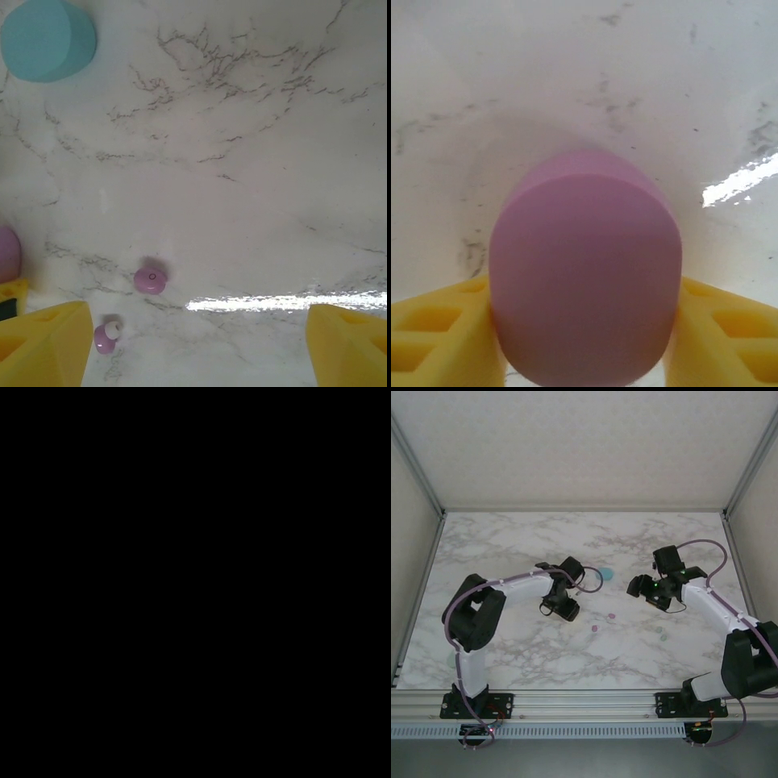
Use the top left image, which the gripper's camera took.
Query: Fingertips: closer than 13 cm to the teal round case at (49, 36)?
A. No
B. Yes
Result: A.
